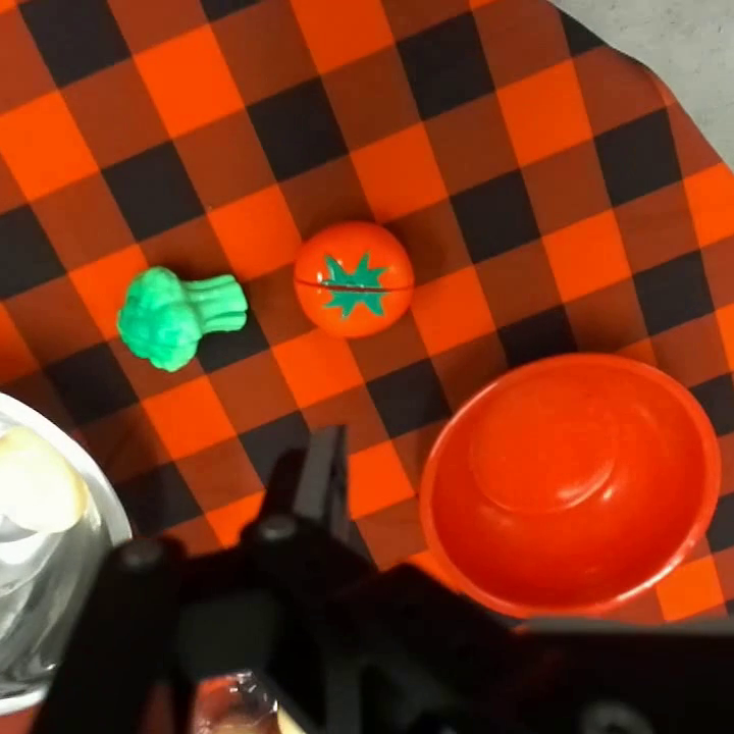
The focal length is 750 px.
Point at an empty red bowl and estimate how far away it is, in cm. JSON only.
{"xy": [577, 488], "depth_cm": 45.5}
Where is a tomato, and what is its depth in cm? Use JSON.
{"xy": [354, 280], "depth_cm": 36.2}
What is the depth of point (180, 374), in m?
0.420
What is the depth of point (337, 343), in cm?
41.8
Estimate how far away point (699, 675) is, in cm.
9.0
